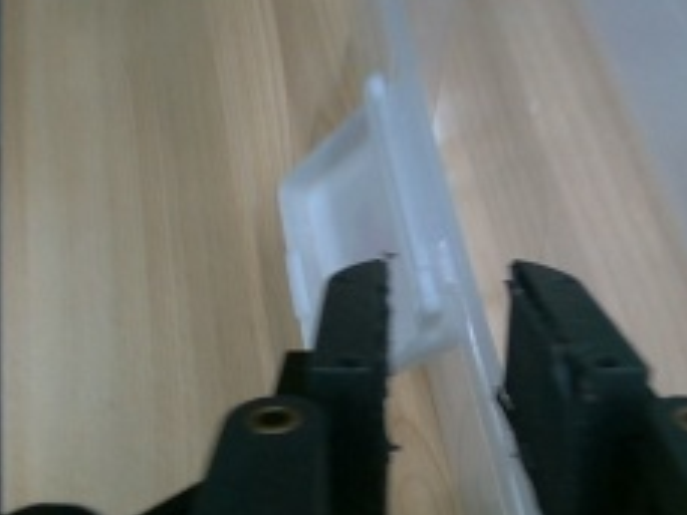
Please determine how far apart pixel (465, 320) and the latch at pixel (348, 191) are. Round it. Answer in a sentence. Pixel (465, 320) and the latch at pixel (348, 191) sit about 0.07 m from each other.
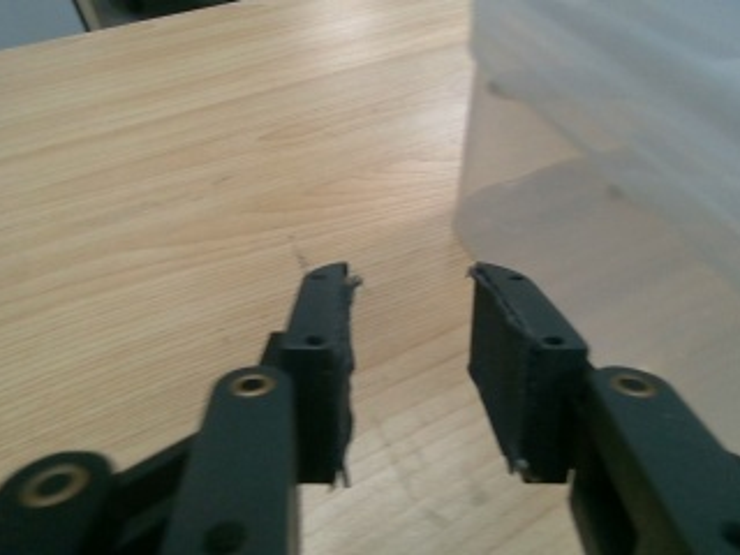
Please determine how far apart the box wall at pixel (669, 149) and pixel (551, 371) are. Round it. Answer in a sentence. The box wall at pixel (669, 149) and pixel (551, 371) sit about 0.08 m from each other.
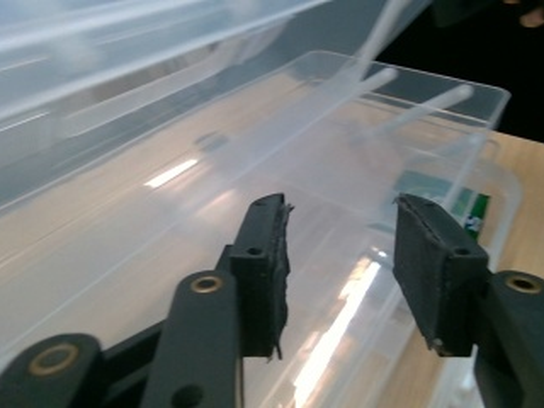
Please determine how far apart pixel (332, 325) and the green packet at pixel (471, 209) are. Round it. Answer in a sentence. Pixel (332, 325) and the green packet at pixel (471, 209) sit about 0.15 m from each other.
